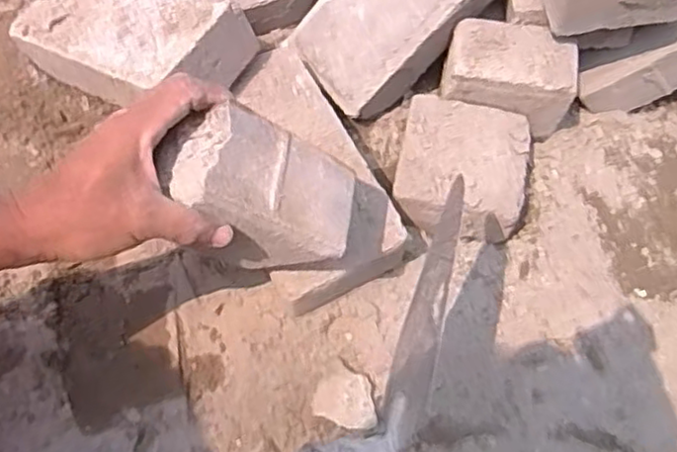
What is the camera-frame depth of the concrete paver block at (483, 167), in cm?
59.6
